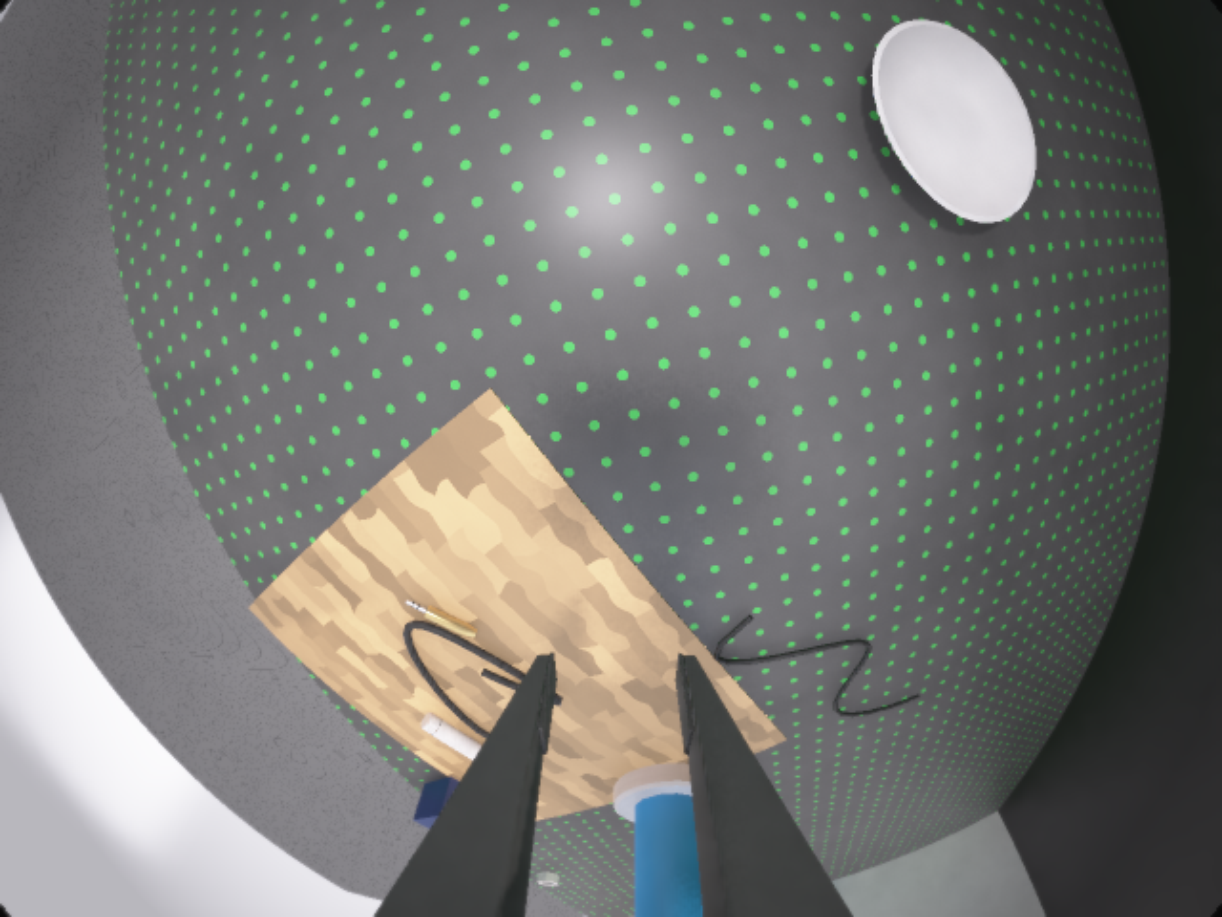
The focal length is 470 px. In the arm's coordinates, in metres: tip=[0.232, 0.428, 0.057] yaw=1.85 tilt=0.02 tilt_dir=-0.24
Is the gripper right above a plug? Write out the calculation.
Plug: at (443, 619)
Spot straight below the gripper: (618, 510)
Error right in the picture ≈ -0.102 m
Error up in the picture ≈ -0.072 m
Picture right, in the arm's axes = (cos(yaw), sin(yaw)) = (cos(1.85), sin(1.85)) = (-0.276, 0.961)
Picture up, in the arm's axes = (-sin(yaw), cos(yaw)) = (-0.961, -0.276)
Move = error right · picture right + error up · picture up = -0.102 · (-0.276, 0.961) + (-0.072) · (-0.961, -0.276) = (0.097, -0.078) m
New position = tip + move = (0.232, 0.428) + (0.097, -0.078) = (0.329, 0.350) m
Distance to move = √(0.097² + (-0.078)²) = 0.124 m
Lined up (within 0.02 m)? 0.124 ≥ 0.02, so no
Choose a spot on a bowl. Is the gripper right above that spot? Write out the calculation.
Bowl: at (953, 119)
Spot straight below the gripper: (618, 510)
Error right in the picture ≈ 0.166 m
Error up in the picture ≈ 0.213 m
Picture right, in the arm's axes = (cos(yaw), sin(yaw)) = (cos(1.85), sin(1.85)) = (-0.276, 0.961)
Picture up, in the arm's axes = (-sin(yaw), cos(yaw)) = (-0.961, -0.276)
Move = error right · picture right + error up · picture up = 0.166 · (-0.276, 0.961) + 0.213 · (-0.961, -0.276) = (-0.251, 0.101) m
New position = tip + move = (0.232, 0.428) + (-0.251, 0.101) = (-0.019, 0.529) m
Distance to move = √((-0.251)² + 0.101²) = 0.271 m
Lined up (within 0.02 m)? 0.271 ≥ 0.02, so no
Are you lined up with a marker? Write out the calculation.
Marker: at (449, 736)
Spot straight below the gripper: (618, 510)
Error right in the picture ≈ -0.123 m
Error up in the picture ≈ -0.190 m
Picture right, in the arm's axes = (cos(yaw), sin(yaw)) = (cos(1.85), sin(1.85)) = (-0.276, 0.961)
Picture up, in the arm's axes = (-sin(yaw), cos(yaw)) = (-0.961, -0.276)
Move = error right · picture right + error up · picture up = -0.123 · (-0.276, 0.961) + (-0.190) · (-0.961, -0.276) = (0.217, -0.066) m
New position = tip + move = (0.232, 0.428) + (0.217, -0.066) = (0.449, 0.362) m
Distance to move = √(0.217² + (-0.066)²) = 0.227 m
Lined up (within 0.02 m)? 0.227 ≥ 0.02, so no
